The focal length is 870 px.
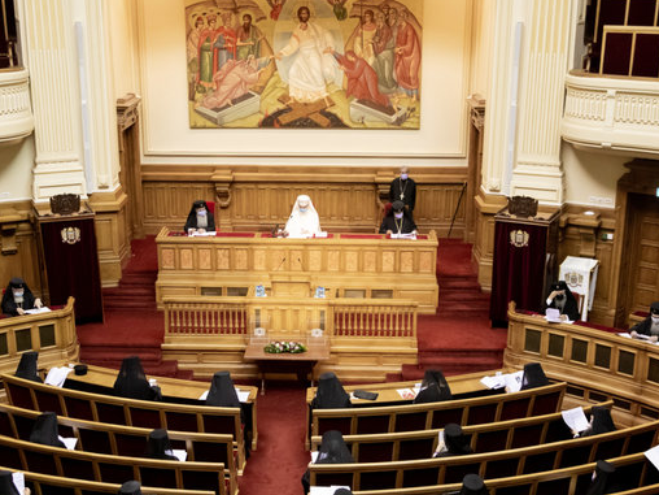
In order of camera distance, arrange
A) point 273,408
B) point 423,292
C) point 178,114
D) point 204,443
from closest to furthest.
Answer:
point 204,443 → point 273,408 → point 423,292 → point 178,114

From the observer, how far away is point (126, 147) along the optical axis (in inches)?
659

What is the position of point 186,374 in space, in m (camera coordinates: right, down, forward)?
(-2.14, 1.90, 12.99)

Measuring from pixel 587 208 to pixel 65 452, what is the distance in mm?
9109

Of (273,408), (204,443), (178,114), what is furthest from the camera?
(178,114)

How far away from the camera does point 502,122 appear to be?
14655 millimetres

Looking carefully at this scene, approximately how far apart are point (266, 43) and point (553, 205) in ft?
21.2

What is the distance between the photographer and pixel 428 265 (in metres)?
14.4

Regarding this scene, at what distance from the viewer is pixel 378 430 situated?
10.3m

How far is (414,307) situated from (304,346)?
172 cm

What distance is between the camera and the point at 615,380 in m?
11.9

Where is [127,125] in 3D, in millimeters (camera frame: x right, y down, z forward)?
(-3761, -2273, 16185)

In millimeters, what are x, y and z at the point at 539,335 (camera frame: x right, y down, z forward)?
(2954, 1244, 12399)

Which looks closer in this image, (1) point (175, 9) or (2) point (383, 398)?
(2) point (383, 398)

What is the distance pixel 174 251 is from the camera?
47.1 feet

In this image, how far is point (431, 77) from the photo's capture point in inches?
675

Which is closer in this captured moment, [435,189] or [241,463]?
[241,463]

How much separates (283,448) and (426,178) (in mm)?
7641

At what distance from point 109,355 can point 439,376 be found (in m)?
5.45

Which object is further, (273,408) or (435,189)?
(435,189)

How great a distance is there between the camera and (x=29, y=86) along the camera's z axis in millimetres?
13978

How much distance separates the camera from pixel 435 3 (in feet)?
55.3

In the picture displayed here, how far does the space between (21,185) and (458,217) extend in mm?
8300
